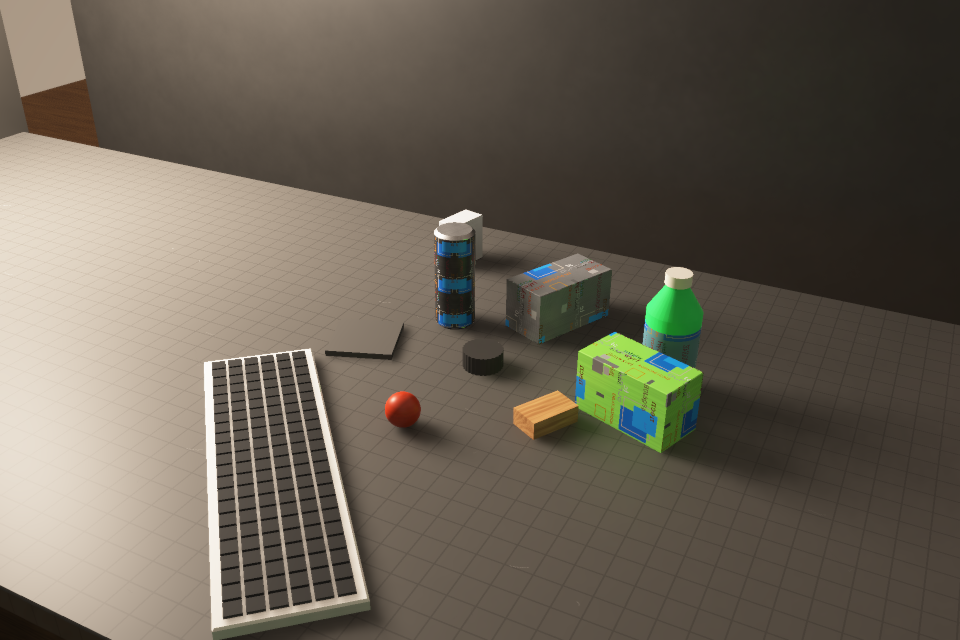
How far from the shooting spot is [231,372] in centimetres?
109.3

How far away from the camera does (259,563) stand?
82.0 centimetres

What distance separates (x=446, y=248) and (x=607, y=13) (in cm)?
56.8

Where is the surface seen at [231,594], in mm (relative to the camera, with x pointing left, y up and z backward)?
(211, -233, -785)

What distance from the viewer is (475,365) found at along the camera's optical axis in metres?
1.117

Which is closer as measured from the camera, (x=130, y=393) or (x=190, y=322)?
(x=130, y=393)

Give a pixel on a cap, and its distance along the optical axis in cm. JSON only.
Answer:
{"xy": [482, 357], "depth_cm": 111.5}

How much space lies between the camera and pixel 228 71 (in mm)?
1886

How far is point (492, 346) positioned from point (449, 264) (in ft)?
0.397

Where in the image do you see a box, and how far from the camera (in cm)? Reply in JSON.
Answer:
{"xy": [638, 390], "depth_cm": 98.2}

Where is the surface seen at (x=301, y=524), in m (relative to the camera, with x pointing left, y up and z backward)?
(0.167, -0.191, -0.866)

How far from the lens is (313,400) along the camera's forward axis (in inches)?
41.17

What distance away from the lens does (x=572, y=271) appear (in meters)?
1.219

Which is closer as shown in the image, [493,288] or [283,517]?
[283,517]

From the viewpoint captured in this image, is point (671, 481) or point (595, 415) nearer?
point (671, 481)

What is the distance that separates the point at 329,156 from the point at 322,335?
0.750 m

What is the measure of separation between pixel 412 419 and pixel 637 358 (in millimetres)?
255

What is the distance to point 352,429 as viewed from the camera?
1.023 meters

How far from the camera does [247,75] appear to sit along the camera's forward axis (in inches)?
73.56
